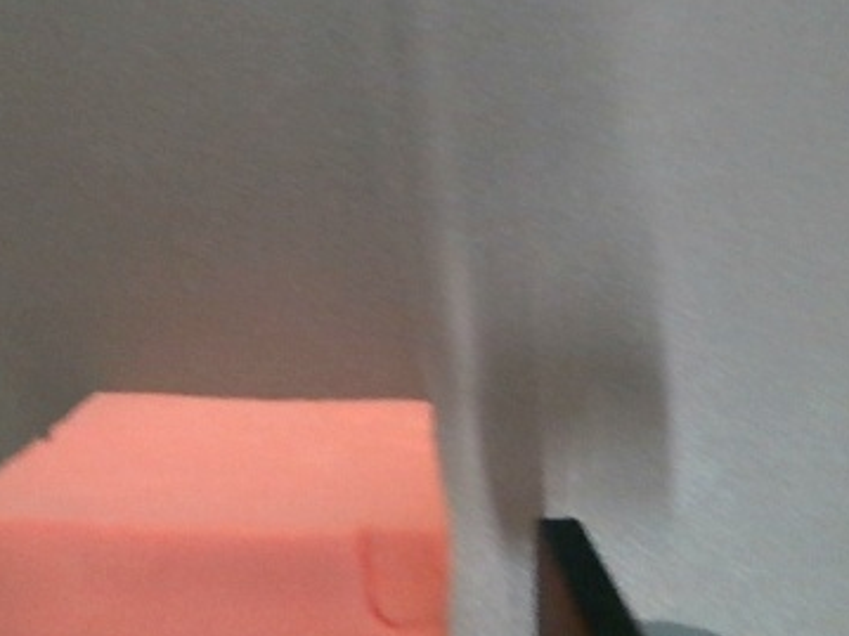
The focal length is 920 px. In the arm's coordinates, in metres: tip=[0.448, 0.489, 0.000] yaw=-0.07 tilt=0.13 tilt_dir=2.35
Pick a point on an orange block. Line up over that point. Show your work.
Orange block: at (197, 585)
Going straight down, the gripper lands at: (279, 540)
Gap right in the picture ≈ 0.000 m
Gap up in the picture ≈ 0.018 m, ignoring height (the point only appears below the landing spot because of the viewpoint)
Picture right, in the arm's axes = (cos(yaw), sin(yaw)) = (cos(-0.07), sin(-0.07)) = (0.998, -0.070)
Picture up, in the arm's axes = (-sin(yaw), cos(yaw)) = (0.070, 0.998)
Move = gap right * picture right + gap up * picture up = 0.000 * (0.998, -0.070) + 0.018 * (0.070, 0.998) = (0.001, 0.018) m
Goal = tip + move = (0.448, 0.489) + (0.001, 0.018) = (0.449, 0.507) m
Distance to move = sqrt(0.001^2 + 0.018^2) = 0.018 m
Lined up before moving (within 0.02 m)? 0.018 < 0.02, so yes
